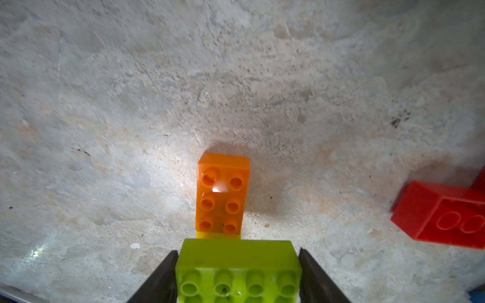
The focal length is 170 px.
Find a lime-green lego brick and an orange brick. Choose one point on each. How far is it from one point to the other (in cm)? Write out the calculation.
Lime-green lego brick: at (224, 270), depth ≈ 7.7 cm
Orange brick: at (223, 171), depth ≈ 10.1 cm
Gap in the image plane ≈ 4.0 cm
Depth gap = 10.1 - 7.7 = 2.4 cm
Total distance = √(gap in the image plane² + depth gap²) = √(4.0² + 2.4²) = 4.7 cm
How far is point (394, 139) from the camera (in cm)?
11.4
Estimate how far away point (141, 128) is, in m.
0.120
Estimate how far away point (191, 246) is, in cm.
8.6
